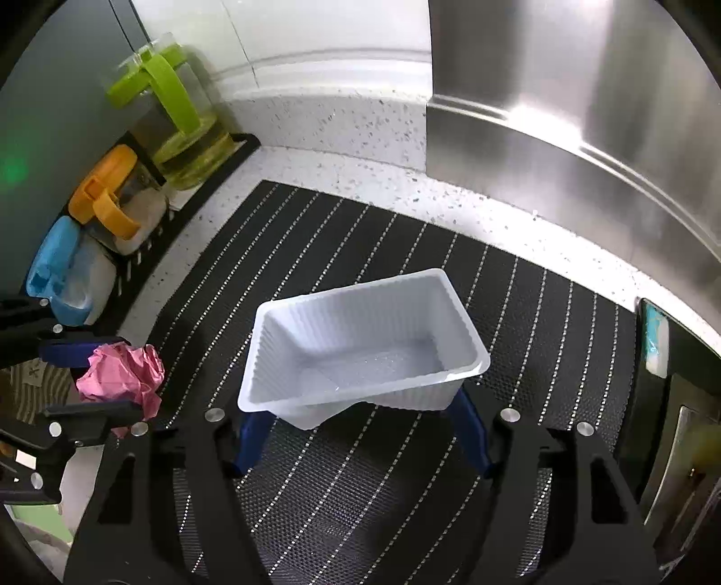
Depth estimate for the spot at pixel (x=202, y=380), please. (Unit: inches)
5.5

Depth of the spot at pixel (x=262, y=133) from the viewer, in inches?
8.7

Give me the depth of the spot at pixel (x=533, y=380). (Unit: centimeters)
11.5

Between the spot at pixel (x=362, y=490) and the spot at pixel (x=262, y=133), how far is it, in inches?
11.3

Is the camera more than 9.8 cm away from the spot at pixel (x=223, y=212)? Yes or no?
Yes.

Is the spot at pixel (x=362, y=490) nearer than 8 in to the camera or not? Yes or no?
Yes.

